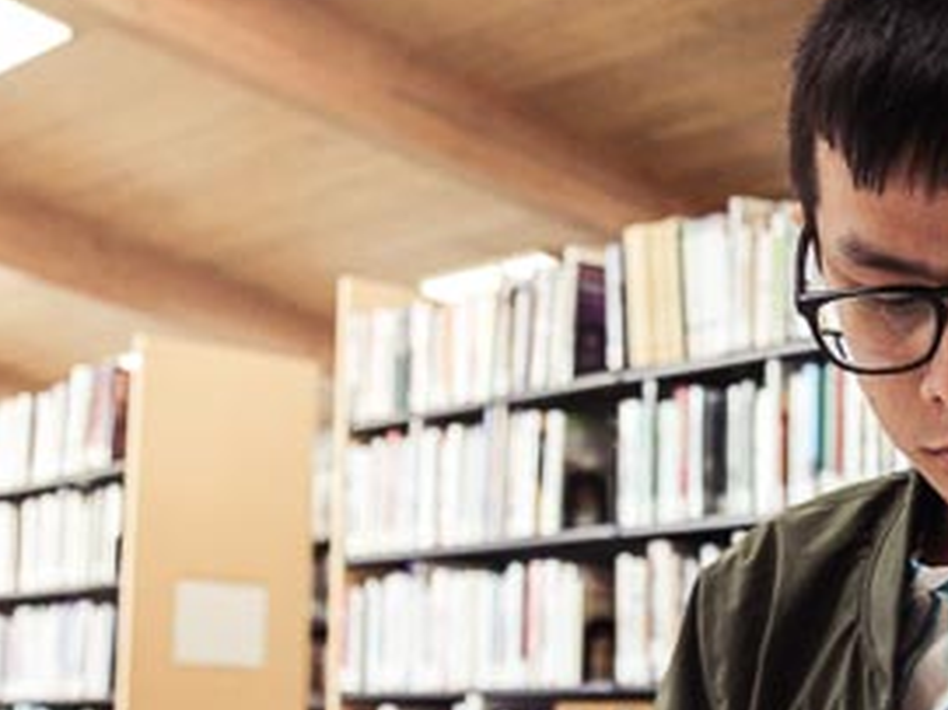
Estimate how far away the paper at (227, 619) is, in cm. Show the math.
Endpoints: (172, 624), (269, 624)
Actual size ~ 28.1 cm
Size in pixels = 269 - 172 = 97 px
Focal length ~ 1870 px
Depth = focal length * actual size / size in pixels = 1870 * 28.1 / 97 = 541.7 cm
